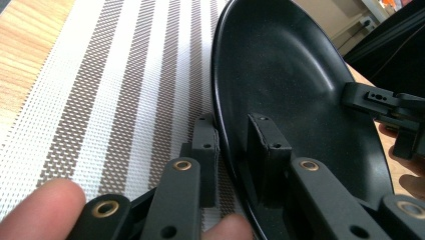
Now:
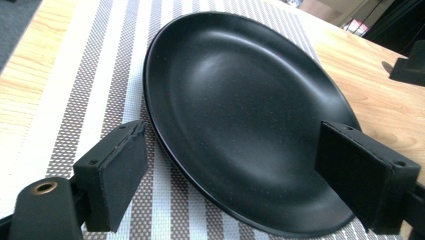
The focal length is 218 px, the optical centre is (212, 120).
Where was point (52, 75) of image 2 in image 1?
[62, 34]
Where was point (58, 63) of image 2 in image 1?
[69, 21]
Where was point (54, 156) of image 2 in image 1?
[60, 129]
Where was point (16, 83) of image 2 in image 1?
[17, 33]
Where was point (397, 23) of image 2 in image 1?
[365, 57]
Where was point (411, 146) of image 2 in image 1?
hidden
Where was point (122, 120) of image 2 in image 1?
[138, 100]
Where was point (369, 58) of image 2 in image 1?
hidden
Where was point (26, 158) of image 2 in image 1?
[25, 126]
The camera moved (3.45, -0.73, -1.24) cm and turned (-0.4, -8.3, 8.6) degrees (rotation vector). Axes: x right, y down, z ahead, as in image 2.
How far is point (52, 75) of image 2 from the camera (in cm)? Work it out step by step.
Same point in image 1: (62, 34)
Lens distortion: small
With the camera's turn undone = (62, 34) rotated by (0.4, 8.3, -8.6) degrees = (94, 59)
Disparity in x = 94 - 52 = 42 px
Pixels from centre = 94 - 212 = -118 px
Depth = (focal length * move right - pixels from centre * move ahead) / disparity = (218 * 3.45 - (-118) * (-1.24)) / 42 = (752.1 - 146.32) / 42 = 605.78 / 42 = 14.4 cm
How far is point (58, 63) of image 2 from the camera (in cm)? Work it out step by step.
Same point in image 1: (69, 21)
Lens distortion: small
With the camera's turn undone = (69, 21) rotated by (0.4, 8.3, -8.6) degrees = (98, 46)
Disparity in x = 98 - 58 = 40 px
Pixels from centre = 98 - 212 = -114 px
Depth = (focal length * move right - pixels from centre * move ahead) / disparity = (218 * 3.45 - (-114) * (-1.24)) / 40 = (752.1 - 141.36) / 40 = 610.74 / 40 = 15.3 cm
